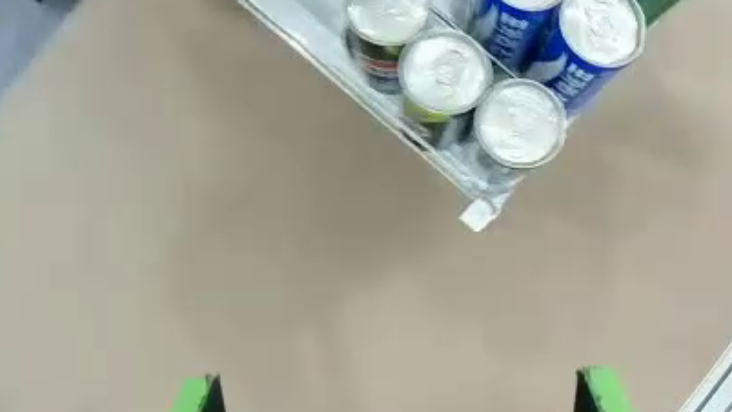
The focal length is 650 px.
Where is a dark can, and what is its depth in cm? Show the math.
Location: (388, 6)
Edges: (345, 11), (409, 38)
Size in pixels = sqrt((409 - 345)^2 + (38 - 11)^2) = 69 px
Real size ≈ 4.1 cm
Depth = focal length * real size / size in pixels = 650 * 4.1 / 69 = 38.6 cm
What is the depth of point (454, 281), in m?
0.485
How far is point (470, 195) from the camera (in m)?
0.476
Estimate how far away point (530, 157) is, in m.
0.369
